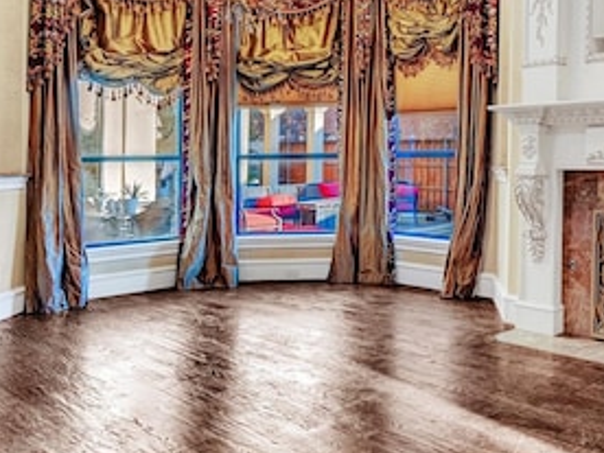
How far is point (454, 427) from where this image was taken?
3.16 metres

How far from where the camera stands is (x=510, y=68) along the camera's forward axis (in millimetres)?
4943

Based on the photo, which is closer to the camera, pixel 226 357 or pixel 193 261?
pixel 226 357

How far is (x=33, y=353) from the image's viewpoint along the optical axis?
15.9 feet

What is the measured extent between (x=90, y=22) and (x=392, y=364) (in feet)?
12.8

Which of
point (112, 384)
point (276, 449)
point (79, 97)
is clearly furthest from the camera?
point (79, 97)

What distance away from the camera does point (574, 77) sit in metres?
4.27

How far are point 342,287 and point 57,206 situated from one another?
7.79 ft

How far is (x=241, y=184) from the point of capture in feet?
23.4

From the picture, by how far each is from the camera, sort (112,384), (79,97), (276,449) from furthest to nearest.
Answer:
(79,97), (112,384), (276,449)

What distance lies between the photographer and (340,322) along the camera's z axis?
5243 millimetres

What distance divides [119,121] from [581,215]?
4.26m

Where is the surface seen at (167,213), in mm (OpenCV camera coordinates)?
(-1199, -143, 7089)

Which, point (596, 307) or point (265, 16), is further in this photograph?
point (265, 16)

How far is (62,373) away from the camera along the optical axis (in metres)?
4.39

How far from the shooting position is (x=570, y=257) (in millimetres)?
4451

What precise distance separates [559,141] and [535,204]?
44cm

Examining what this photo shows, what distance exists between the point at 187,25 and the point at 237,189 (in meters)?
1.57

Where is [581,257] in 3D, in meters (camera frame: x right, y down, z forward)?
(1.78, 0.21, 4.39)

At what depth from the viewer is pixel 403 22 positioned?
6159mm

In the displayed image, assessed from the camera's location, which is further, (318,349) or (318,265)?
(318,265)

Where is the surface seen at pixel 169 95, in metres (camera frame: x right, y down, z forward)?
(-1.14, -1.19, 6.70)

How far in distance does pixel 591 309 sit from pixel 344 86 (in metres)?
3.19
